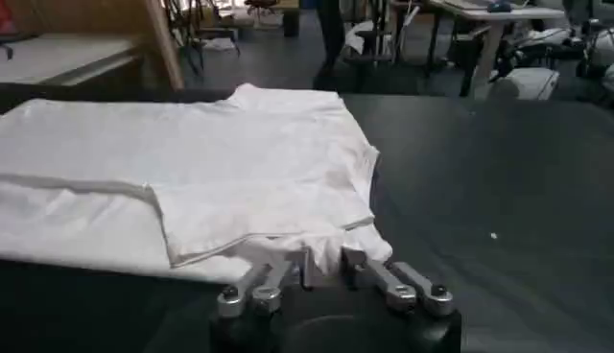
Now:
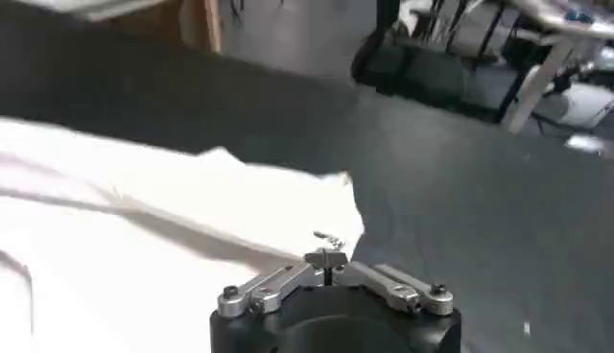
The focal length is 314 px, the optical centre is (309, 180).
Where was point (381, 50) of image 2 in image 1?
[335, 75]
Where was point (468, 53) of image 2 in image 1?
[418, 62]
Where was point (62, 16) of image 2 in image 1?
[35, 86]
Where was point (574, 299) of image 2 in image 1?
[534, 205]
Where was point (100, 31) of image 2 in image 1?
[69, 91]
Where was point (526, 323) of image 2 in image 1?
[496, 230]
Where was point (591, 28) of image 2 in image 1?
[511, 13]
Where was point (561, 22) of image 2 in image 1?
[485, 14]
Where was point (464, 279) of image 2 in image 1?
[436, 209]
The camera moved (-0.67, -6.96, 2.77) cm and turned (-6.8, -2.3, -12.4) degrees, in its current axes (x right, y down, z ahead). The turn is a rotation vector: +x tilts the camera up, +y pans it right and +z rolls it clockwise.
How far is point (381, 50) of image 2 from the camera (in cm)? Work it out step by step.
Match in image 1: (335, 75)
Lens distortion: small
Corrected for the turn = (335, 75) rotated by (6.8, 2.3, 12.4) degrees = (377, 41)
Parallax in y = 41 - 50 = -9 px, too small to triangulate
Depth ~ 146.6 cm
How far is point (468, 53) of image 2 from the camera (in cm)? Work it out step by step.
Match in image 1: (418, 62)
Lens distortion: small
Corrected for the turn = (418, 62) rotated by (6.8, 2.3, 12.4) degrees = (467, 45)
Parallax in y = 45 - 53 = -8 px, too small to triangulate
Depth ~ 301.7 cm
